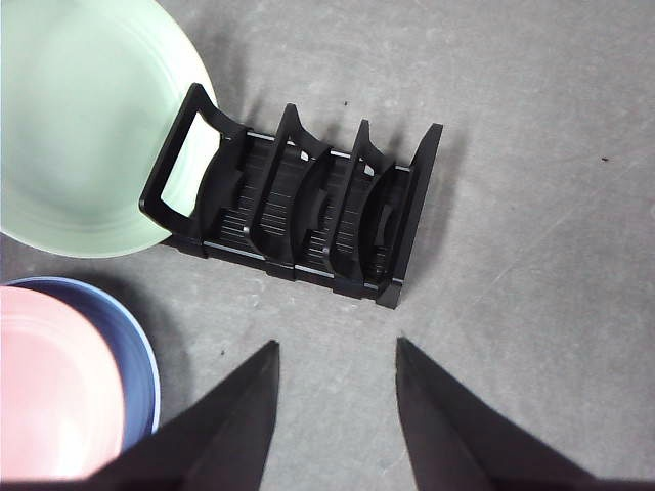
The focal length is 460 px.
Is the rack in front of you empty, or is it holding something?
The rack is empty, with nothing standing in its slots.
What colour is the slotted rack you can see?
Black
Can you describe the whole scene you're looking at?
A black slotted rack sits on a grey surface, beside a pale green round dish at the upper left. At the lower left, a pink round dish sits on top of a blue one, and both are partly out of view. Two dark gripper fingers reach in from the bottom edge.
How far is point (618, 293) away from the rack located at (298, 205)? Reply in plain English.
Approximately 253 mm.
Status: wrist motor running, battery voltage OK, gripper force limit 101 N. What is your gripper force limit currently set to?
My gripper force limit is set to 101 N.
